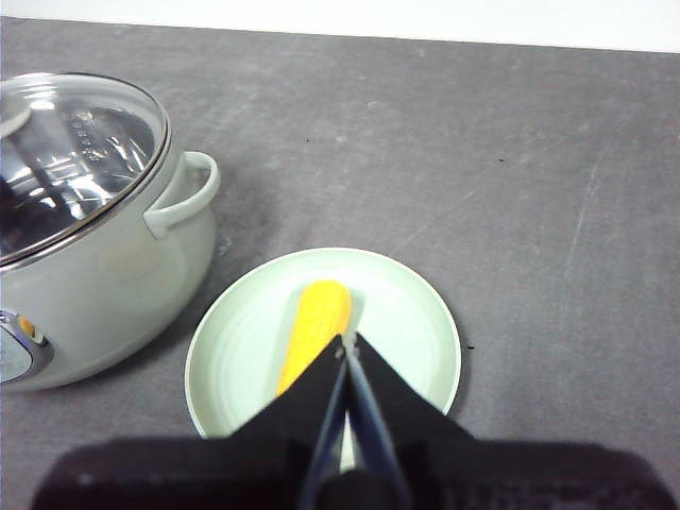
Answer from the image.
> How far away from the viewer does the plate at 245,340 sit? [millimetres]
382 millimetres
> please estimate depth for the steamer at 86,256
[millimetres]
293 millimetres
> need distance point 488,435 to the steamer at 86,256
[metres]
0.283 metres
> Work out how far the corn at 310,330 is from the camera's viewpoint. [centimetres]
34.3 centimetres
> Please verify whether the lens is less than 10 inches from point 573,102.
No
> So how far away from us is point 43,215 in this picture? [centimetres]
42.1 centimetres
